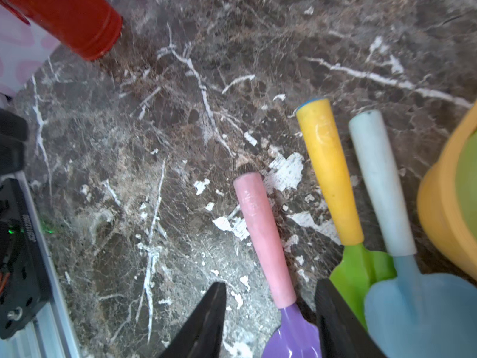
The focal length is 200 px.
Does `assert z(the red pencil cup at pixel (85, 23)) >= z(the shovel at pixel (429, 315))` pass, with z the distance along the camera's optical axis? yes
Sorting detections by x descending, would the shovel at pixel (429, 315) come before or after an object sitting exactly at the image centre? before
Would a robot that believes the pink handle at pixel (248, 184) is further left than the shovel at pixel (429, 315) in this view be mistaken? no
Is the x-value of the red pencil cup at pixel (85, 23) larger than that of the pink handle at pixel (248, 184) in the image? no
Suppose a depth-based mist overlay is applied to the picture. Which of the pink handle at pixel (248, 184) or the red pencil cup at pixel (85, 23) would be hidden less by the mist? the pink handle
